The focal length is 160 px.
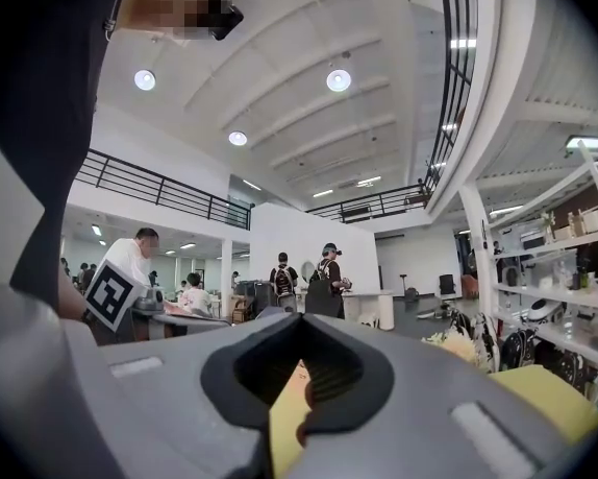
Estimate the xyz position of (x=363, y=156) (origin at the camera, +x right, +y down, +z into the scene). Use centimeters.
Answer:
(259.8, -338.0, 570.0)

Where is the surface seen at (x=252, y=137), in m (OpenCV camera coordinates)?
(-1.681, -3.705, 5.010)

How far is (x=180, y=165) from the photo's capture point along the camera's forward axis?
3.662 metres

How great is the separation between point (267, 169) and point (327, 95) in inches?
142.55

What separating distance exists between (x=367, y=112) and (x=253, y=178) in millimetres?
4649

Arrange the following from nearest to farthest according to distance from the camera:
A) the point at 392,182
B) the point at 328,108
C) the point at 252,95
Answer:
the point at 252,95 → the point at 328,108 → the point at 392,182

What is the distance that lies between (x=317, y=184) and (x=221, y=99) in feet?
17.433

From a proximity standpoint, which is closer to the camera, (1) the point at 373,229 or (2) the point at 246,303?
(2) the point at 246,303

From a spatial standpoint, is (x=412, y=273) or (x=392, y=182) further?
(x=392, y=182)

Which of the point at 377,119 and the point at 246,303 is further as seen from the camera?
the point at 377,119

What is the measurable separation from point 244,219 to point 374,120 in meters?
5.773

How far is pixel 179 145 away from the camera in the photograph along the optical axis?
11.841 ft

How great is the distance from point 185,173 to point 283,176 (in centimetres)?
419.2

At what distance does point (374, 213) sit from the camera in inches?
202.83

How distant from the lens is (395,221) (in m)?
4.290

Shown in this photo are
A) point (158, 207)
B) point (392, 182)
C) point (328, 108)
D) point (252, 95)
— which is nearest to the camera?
point (158, 207)

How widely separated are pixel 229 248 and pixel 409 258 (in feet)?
18.978

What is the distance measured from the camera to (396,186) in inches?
282.03

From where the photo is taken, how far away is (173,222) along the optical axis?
3261 mm

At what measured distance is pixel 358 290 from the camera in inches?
121.87

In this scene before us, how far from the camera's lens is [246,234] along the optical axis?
16.504ft

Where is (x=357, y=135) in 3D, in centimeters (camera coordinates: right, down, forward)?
(211.6, -374.5, 486.7)

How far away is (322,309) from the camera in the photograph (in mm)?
1519
